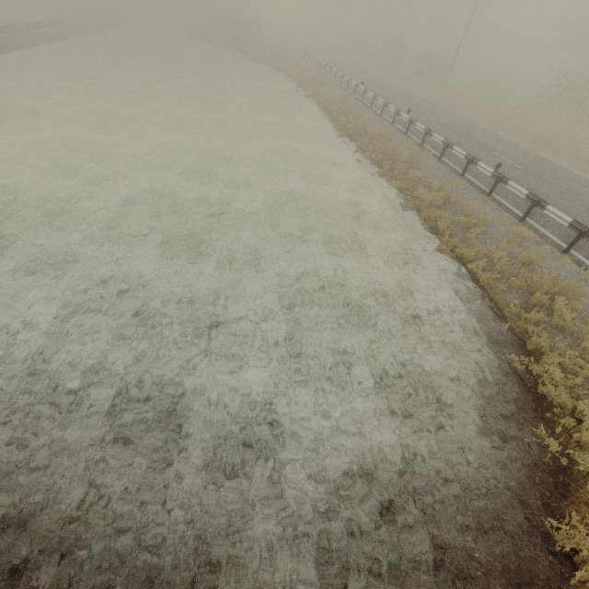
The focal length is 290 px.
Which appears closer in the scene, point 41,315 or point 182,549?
point 182,549

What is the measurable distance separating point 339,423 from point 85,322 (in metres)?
6.00

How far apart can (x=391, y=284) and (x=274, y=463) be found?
5833 mm

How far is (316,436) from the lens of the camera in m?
5.36

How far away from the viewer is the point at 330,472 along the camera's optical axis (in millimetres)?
4945

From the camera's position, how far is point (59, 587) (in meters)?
3.69

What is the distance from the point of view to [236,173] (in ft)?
44.2

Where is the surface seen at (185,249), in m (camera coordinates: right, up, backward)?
(-3.35, 1.37, -9.05)

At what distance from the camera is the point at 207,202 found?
11.3 m

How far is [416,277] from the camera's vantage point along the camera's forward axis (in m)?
9.04

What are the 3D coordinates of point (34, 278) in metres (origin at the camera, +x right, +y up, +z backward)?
(-6.69, 0.41, -7.58)

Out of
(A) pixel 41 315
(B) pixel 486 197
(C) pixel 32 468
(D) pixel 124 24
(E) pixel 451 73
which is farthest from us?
(D) pixel 124 24

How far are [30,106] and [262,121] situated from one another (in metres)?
14.2

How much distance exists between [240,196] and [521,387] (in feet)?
35.5

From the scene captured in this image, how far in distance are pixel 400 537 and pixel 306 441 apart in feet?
6.25

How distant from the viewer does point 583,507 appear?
478 centimetres

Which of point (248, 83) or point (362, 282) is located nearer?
point (362, 282)

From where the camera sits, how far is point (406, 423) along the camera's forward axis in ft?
18.5

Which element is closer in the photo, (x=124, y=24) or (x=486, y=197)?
(x=486, y=197)

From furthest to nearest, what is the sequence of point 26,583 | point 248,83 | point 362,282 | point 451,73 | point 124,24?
point 124,24 > point 451,73 > point 248,83 > point 362,282 > point 26,583
